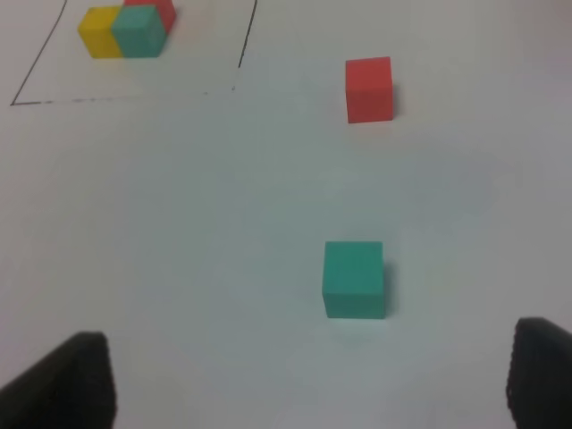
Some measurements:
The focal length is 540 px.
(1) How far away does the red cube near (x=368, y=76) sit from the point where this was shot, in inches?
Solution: 18.7 in
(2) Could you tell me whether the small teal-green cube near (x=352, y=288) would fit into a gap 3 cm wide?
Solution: no
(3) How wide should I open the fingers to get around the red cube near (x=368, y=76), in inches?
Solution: 1.6 in
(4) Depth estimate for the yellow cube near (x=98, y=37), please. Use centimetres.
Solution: 59.6 cm
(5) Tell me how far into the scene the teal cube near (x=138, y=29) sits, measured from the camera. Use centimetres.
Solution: 57.8 cm
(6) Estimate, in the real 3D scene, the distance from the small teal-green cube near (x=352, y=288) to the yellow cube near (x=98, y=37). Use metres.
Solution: 0.421 m
